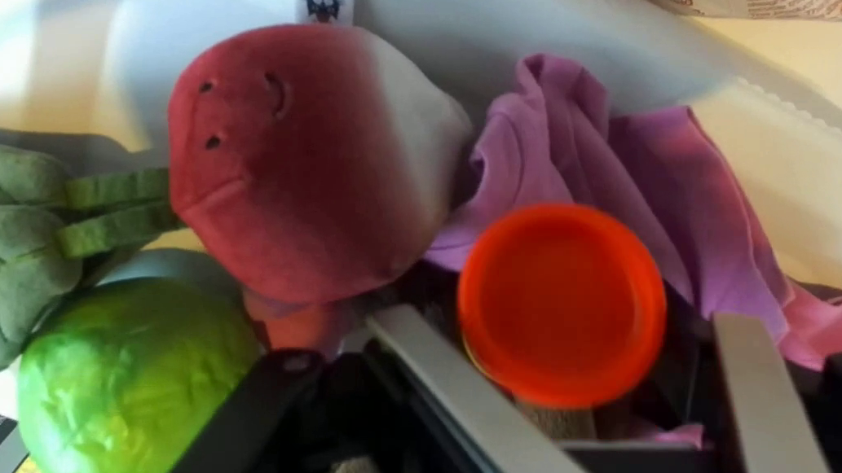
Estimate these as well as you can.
For the round red-orange cap, is its width over 10 cm?
A. No
B. Yes
=> A.
camera to the round red-orange cap distance pls
A. 13 cm
B. 21 cm
=> A.
